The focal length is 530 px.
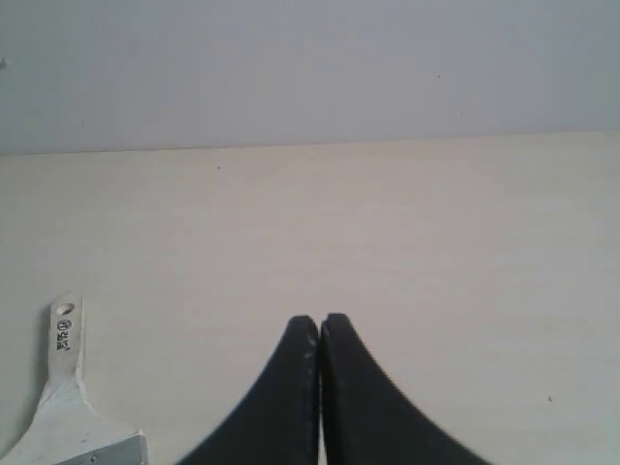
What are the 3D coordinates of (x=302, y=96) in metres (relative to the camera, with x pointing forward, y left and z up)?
(0.636, 0.009, 0.165)

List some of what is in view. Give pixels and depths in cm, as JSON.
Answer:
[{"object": "brush", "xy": [62, 399], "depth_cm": 36.1}]

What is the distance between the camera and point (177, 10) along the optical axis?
0.58m

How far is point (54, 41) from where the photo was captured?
0.62 m

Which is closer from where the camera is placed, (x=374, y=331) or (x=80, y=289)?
(x=374, y=331)

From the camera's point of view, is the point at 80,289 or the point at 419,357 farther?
the point at 80,289

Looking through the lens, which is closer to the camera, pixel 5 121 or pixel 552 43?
pixel 552 43

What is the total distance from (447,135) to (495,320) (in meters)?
0.32

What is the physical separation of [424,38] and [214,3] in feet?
0.78

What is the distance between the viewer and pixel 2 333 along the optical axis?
420 millimetres

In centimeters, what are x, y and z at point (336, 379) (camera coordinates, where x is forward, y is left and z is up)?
(9.0, -0.4, -2.5)

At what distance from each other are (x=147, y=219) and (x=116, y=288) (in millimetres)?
112

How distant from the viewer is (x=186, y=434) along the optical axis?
332 mm

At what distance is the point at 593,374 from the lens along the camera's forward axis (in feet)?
1.15

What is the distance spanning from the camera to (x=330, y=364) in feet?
0.31

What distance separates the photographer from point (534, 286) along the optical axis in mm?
423

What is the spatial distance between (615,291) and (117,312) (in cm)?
39.1

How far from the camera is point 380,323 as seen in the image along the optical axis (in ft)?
1.31
